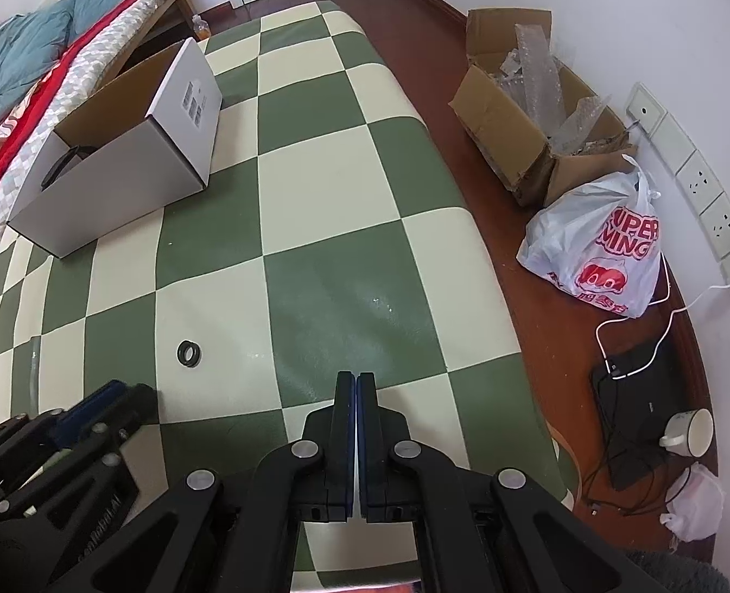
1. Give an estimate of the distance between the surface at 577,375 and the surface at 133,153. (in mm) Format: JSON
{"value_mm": 698}
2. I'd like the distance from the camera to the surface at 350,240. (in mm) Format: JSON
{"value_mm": 171}
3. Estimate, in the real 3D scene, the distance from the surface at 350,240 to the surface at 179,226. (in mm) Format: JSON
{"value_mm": 118}
